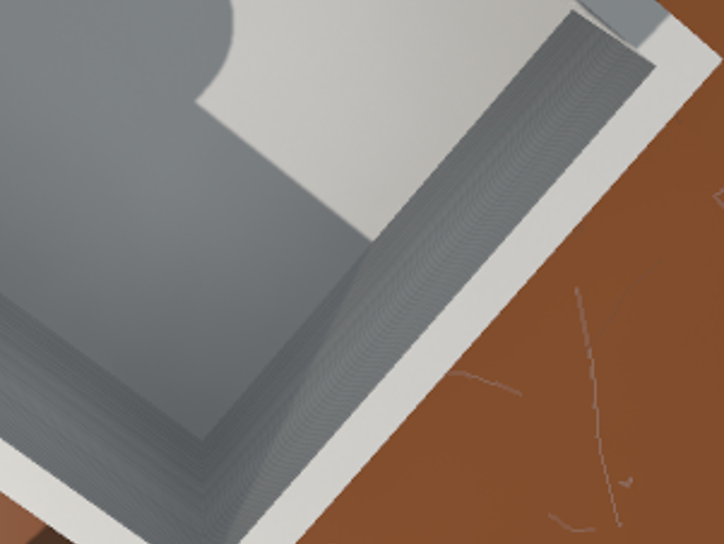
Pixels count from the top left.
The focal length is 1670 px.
| extra depth of the spot at pixel (68, 400) over the spot at pixel (619, 3) | 4.4 cm |
| the spot at pixel (68, 400) ↔ the spot at pixel (655, 256) distance | 11.6 cm |
| the spot at pixel (424, 453) z-depth | 33.3 cm |
| the spot at pixel (655, 256) depth (from camera) | 32.5 cm |
